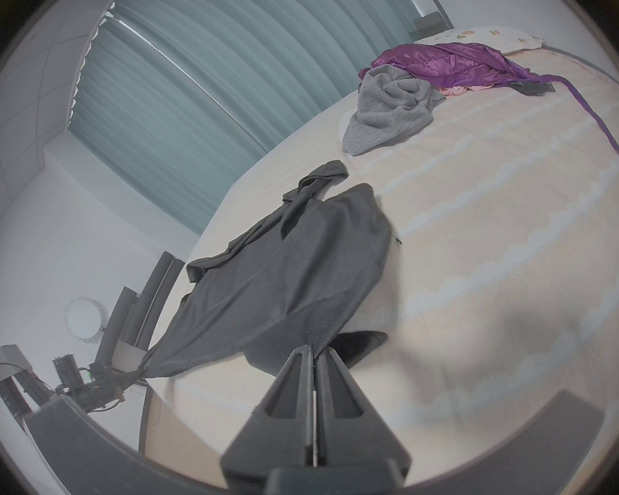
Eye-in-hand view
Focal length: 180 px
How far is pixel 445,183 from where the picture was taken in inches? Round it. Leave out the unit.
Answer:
6
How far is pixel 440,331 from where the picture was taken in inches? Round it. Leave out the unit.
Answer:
4
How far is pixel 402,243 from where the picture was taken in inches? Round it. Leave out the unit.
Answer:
6
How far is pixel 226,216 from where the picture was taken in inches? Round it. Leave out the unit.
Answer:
31
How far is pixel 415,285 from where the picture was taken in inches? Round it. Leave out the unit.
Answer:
5
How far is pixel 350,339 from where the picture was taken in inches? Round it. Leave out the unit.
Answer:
5
